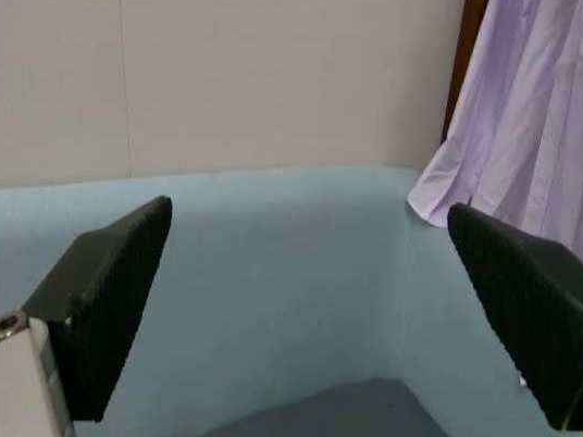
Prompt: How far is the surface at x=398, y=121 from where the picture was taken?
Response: About 836 mm from the camera.

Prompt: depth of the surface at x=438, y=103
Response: Its depth is about 861 mm.

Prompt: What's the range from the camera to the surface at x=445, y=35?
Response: Estimated at 815 mm.

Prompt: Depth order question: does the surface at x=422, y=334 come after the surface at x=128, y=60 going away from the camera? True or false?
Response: True

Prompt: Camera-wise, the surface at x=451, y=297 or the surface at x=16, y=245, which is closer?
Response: Looks like the surface at x=16, y=245.

